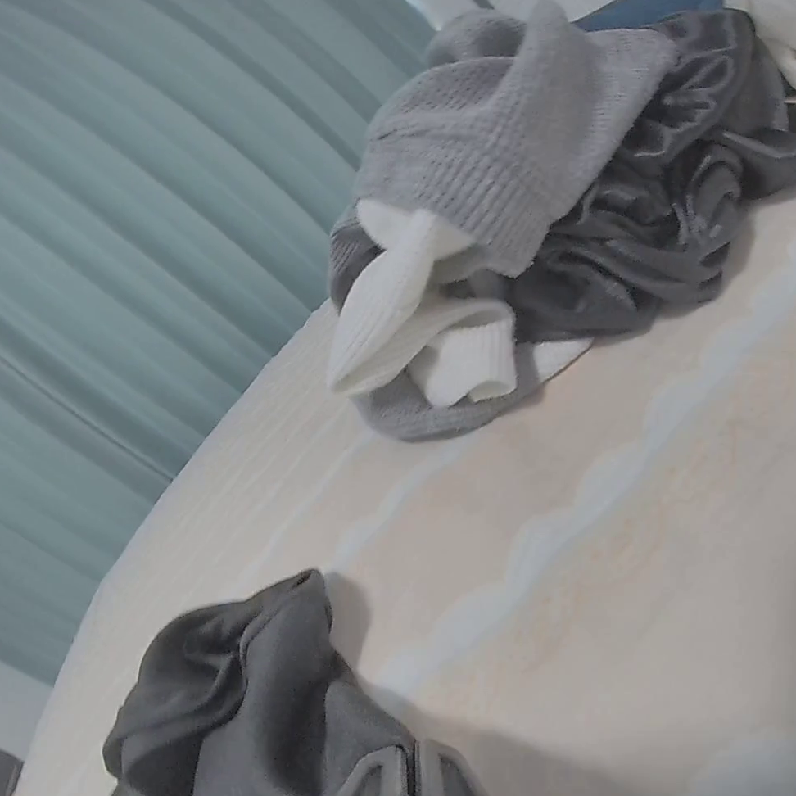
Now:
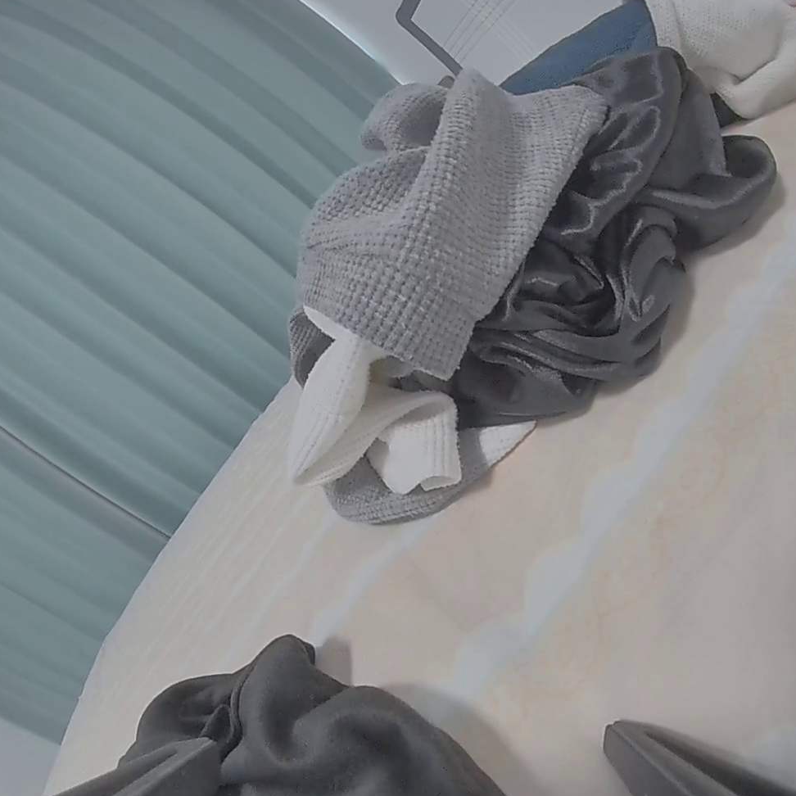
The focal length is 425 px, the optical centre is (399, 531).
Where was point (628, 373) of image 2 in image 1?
[691, 297]
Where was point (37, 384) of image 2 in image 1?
[47, 320]
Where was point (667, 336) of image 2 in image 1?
[728, 268]
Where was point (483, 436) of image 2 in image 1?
[537, 351]
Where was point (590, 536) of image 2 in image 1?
[658, 440]
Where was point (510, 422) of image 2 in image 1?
[567, 338]
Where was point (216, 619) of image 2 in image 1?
[227, 547]
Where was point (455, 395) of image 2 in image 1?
[514, 305]
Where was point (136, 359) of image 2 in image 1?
[150, 298]
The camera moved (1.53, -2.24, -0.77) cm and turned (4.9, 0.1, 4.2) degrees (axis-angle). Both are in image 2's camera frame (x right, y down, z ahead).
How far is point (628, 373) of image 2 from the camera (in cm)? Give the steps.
In image 1: (691, 297)
Lens distortion: too large to triangulate
Depth ≈ 12.7 cm
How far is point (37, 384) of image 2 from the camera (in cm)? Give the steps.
In image 1: (47, 320)
Lens distortion: too large to triangulate
Depth ≈ 110.9 cm
